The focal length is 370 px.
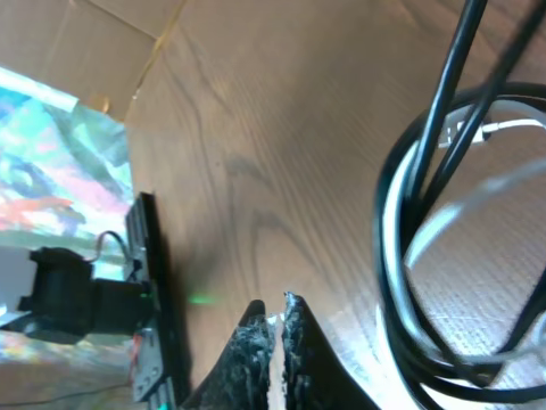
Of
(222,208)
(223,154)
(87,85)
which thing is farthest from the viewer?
(87,85)

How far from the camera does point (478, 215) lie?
0.211 metres

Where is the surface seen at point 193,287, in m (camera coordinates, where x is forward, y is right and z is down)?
(0.427, -0.092, 0.096)

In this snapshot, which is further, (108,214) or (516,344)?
(108,214)

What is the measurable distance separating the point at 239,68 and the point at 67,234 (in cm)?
84.1

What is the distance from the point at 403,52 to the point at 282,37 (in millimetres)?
181

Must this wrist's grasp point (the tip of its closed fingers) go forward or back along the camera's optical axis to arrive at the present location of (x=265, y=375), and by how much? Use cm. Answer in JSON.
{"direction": "back", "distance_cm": 2.8}

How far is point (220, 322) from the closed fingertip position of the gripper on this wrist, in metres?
0.292

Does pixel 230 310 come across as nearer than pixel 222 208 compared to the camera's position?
Yes

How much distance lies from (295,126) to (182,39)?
0.447m

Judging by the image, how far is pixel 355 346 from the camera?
0.817 ft

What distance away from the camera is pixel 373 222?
0.855 feet

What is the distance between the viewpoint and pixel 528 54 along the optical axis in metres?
0.213

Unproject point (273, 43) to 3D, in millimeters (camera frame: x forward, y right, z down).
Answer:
(432, 1, -189)

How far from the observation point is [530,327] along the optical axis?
180mm

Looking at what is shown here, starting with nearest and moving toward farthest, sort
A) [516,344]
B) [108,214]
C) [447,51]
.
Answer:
[516,344], [447,51], [108,214]

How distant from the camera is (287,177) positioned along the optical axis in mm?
350

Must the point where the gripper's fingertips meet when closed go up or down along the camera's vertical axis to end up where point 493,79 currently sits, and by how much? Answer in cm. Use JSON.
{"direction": "up", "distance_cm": 10.9}

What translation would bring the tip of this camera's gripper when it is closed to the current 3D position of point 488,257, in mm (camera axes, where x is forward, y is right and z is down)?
(107, 119, -6)

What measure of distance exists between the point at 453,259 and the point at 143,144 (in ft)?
2.018

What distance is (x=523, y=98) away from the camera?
0.209 m

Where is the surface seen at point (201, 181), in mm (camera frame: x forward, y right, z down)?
(479, -92, -30)

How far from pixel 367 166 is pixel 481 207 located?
0.089 m

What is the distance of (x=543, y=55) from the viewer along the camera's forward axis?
0.208 metres

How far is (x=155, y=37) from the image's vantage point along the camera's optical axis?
78.4cm

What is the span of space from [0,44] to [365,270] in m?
0.821

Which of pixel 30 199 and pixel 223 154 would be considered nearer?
pixel 223 154
